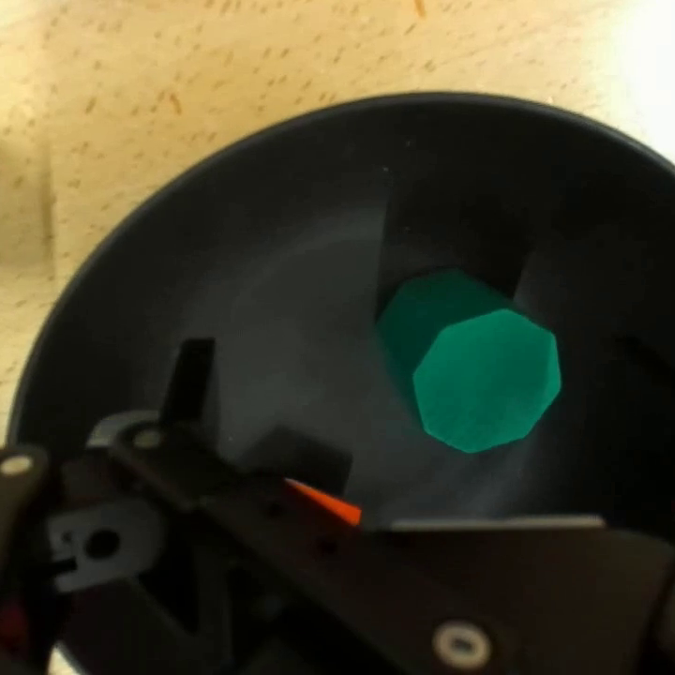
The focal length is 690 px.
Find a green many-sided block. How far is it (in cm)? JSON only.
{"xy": [472, 354], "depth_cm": 16.5}
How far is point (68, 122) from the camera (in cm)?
17.7
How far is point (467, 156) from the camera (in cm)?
15.4
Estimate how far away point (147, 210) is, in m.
0.122
